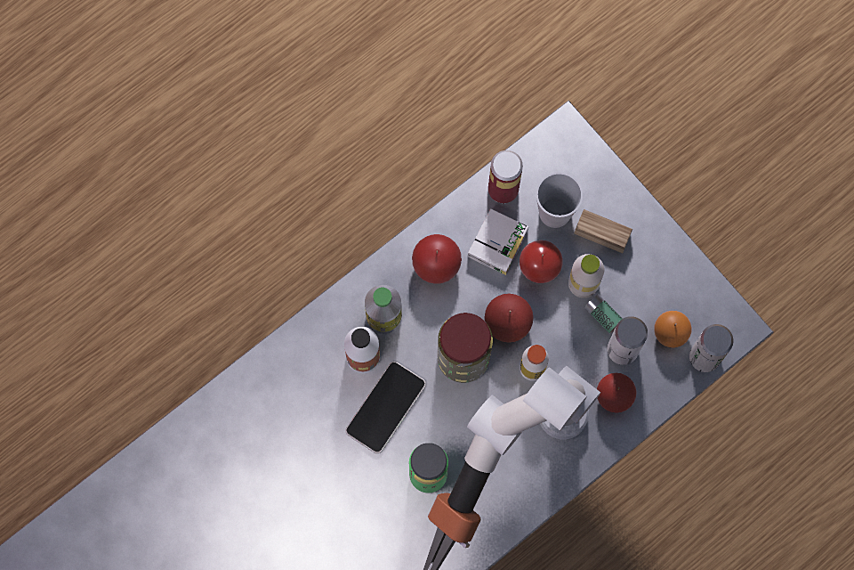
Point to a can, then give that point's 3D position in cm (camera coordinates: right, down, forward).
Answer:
(504,176), at (12.8, -17.8, 299.1)

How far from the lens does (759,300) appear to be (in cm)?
369.8

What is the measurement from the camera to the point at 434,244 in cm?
302.3

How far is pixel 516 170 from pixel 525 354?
0.992 ft

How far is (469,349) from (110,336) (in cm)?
105.0

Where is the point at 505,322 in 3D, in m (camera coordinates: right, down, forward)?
(0.130, 0.062, 2.993)

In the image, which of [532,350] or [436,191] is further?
[436,191]

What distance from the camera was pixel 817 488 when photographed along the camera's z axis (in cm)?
360.2

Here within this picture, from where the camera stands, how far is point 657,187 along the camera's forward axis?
12.329ft

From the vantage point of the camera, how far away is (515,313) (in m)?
2.99

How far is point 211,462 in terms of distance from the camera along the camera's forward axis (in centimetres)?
300.5

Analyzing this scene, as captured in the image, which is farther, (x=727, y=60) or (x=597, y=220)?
(x=727, y=60)

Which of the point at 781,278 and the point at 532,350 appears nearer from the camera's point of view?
the point at 532,350

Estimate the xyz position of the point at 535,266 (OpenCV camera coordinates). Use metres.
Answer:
(0.180, -0.030, 3.027)

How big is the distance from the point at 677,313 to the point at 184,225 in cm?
117.1

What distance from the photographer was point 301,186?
147.84 inches

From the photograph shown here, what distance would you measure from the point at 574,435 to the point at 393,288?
1.264 feet

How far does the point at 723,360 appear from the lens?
10.014ft
